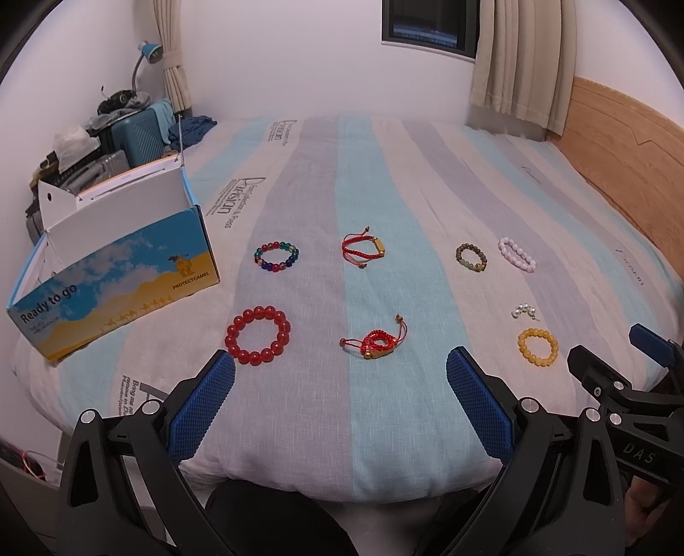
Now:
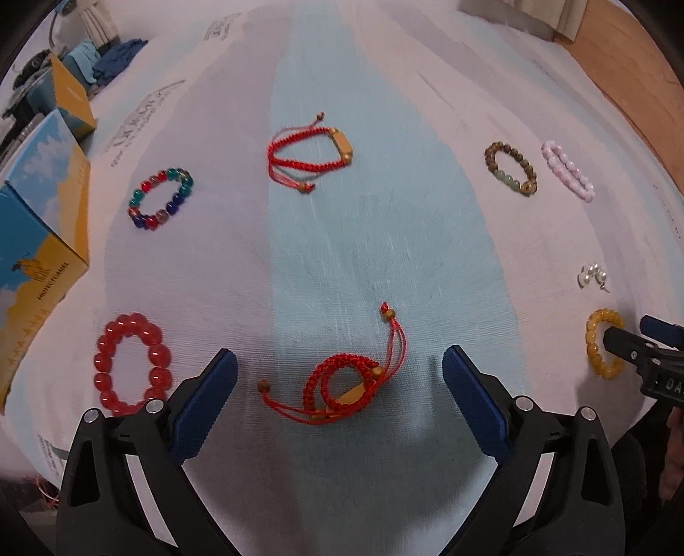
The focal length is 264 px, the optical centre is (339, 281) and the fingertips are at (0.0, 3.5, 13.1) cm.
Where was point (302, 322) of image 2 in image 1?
[359, 320]
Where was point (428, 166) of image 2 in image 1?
[422, 259]
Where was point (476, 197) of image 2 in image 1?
[446, 273]
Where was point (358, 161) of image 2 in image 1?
[387, 255]
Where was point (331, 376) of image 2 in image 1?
[373, 339]
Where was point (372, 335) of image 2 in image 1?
[391, 328]
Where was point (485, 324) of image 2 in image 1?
[447, 328]
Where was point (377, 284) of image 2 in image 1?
[394, 308]
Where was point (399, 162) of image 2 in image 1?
[407, 256]
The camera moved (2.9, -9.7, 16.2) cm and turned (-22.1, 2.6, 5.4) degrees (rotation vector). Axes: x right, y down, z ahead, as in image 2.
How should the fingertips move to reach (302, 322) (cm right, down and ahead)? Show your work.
In image 1: (359, 320)
Lens distortion: small
Corrected for the turn = (359, 320) rotated by (22.1, -2.6, -5.4) degrees = (346, 215)
Parallax in y = 215 - 322 = -107 px
Pixels from centre = 215 - 281 = -66 px
Depth = (focal length · move down - pixels from centre · move ahead) / parallax = (264 · (-9.7) - (-66) · 16.2) / (-107) = (-2560.8 - (-1069.2)) / (-107) = -1491.6 / (-107) = 13.9 cm
Right of the camera = (x - centre x) · depth / focal length = (302 - 339) · 13.9 / 264 = -1.9 cm
Down from the camera = (y - centre y) · depth / focal length = (322 - 281) · 13.9 / 264 = 2.2 cm
From the fingertips = (right, down, depth) - fingertips = (-1.9, 2.2, 13.9) - (0.0, 3.5, 13.1) = (-1.9, -1.3, 0.8) cm
Between the fingers? maybe
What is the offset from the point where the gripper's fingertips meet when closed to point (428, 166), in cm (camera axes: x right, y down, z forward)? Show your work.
In image 1: (422, 259)
Lens distortion: too large to triangulate
Depth ≈ 18.2 cm
Right of the camera ≈ 6.9 cm
Down from the camera ≈ -8.9 cm
From the fingertips = (right, down, depth) - fingertips = (6.9, -8.9, 18.2) - (0.0, 3.5, 13.1) = (6.9, -12.4, 5.1) cm
Between the fingers? no
